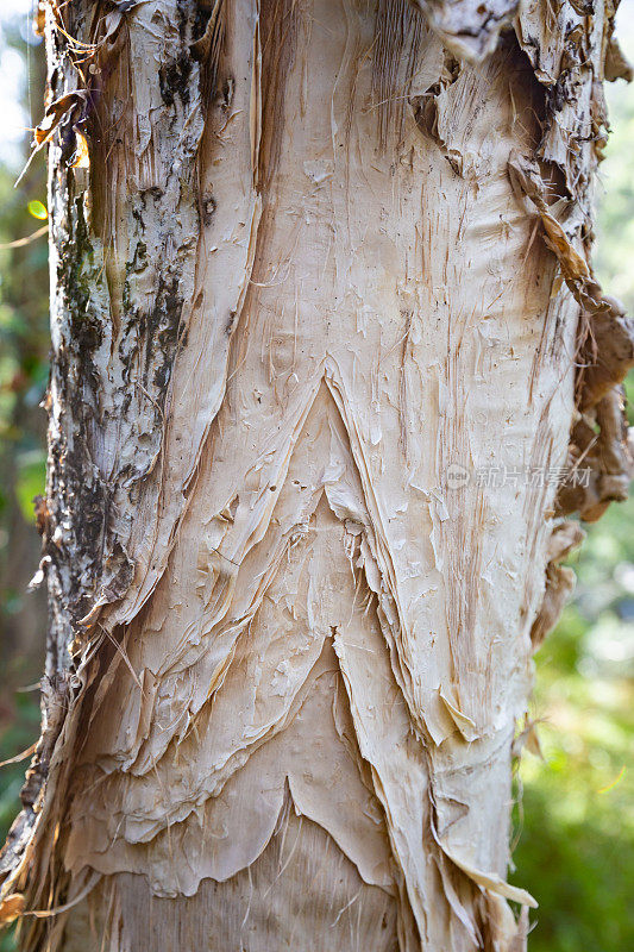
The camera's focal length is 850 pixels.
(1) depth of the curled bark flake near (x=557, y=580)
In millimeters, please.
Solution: I'd say 517 millimeters.
